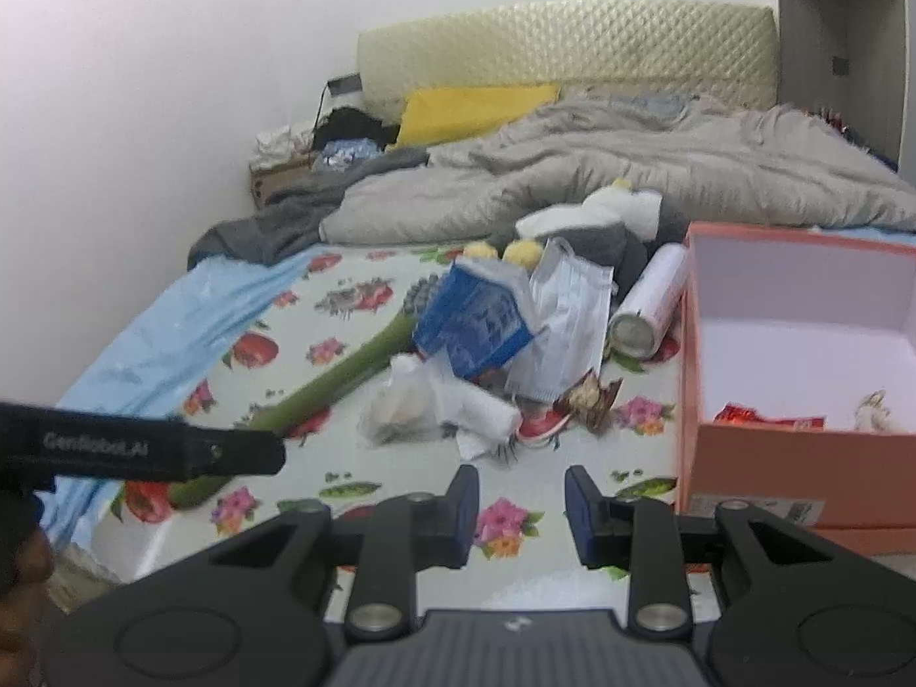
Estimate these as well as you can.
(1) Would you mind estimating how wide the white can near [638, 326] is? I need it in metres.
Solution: About 0.053 m across.
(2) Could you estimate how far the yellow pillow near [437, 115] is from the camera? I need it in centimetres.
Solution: The yellow pillow near [437, 115] sits about 171.8 cm away.
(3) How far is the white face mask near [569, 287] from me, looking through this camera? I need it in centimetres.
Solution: I'd say 51.4 cm.
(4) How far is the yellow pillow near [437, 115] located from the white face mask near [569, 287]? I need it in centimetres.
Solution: ~153.7 cm
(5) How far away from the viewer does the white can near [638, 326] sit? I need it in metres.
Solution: 0.497 m.
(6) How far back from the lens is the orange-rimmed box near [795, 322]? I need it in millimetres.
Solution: Maybe 532 mm.
